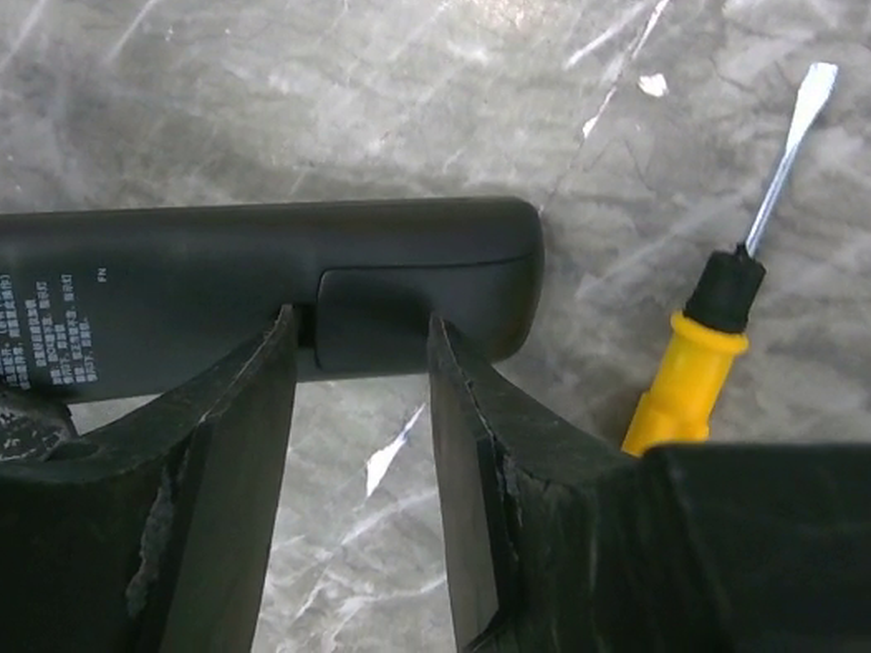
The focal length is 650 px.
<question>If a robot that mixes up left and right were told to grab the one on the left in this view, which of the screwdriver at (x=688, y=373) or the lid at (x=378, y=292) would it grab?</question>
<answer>The screwdriver.</answer>
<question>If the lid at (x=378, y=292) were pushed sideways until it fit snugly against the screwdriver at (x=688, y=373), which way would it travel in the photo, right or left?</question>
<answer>Right.</answer>
